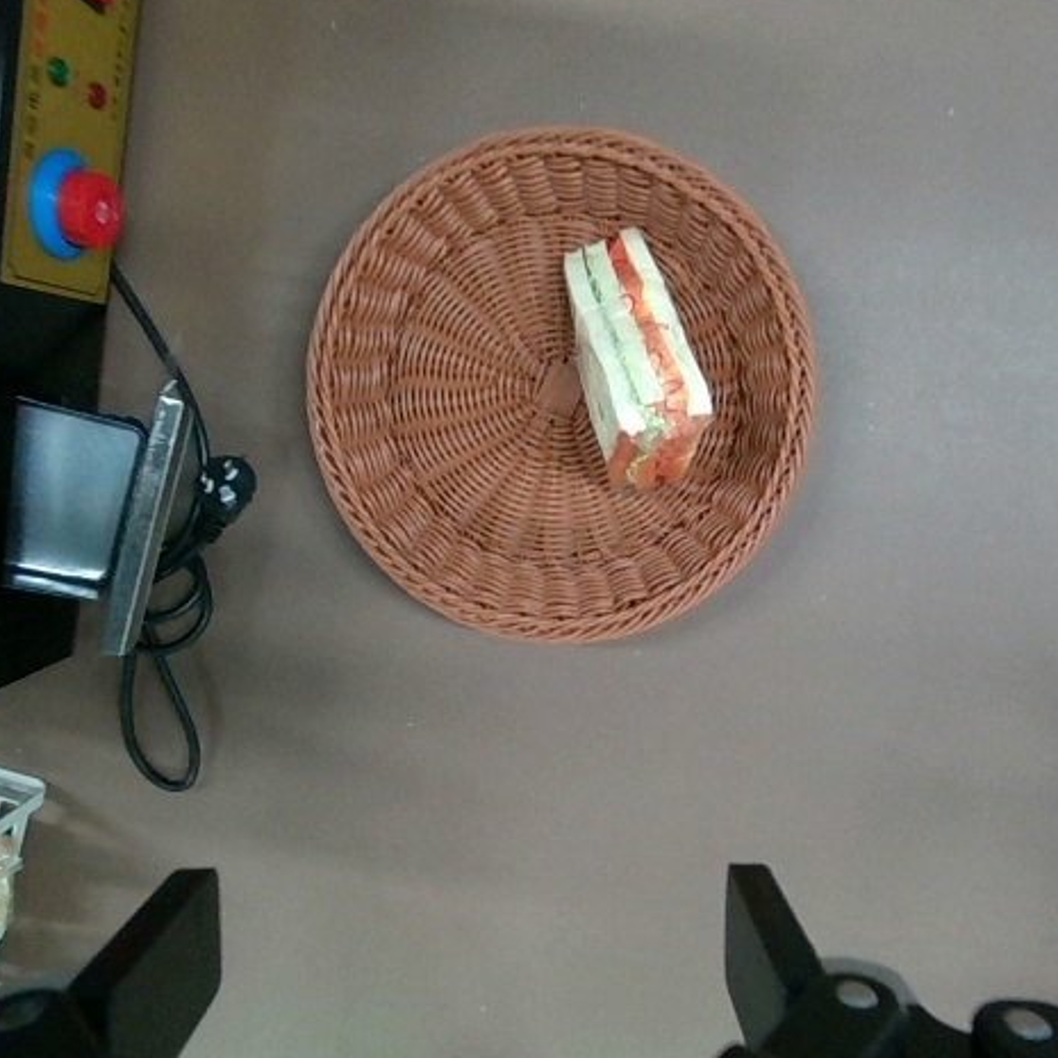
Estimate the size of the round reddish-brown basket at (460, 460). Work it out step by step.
Real size ≈ 29.3 cm
Edges: (560, 128), (560, 640)
Size in the image = 640 - 128 = 512 px
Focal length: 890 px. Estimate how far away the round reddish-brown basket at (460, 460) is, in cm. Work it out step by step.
Distance from the camera = focal length · real size / size in the image = 890 · 29.3 / 512 = 50.9 cm
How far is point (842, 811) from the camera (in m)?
0.591
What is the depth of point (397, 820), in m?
0.596
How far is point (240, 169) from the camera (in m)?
0.543
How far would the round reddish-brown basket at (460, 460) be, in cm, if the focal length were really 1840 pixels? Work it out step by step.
Distance from the camera = focal length · real size / size in the image = 1840 · 29.3 / 512 = 105.3 cm
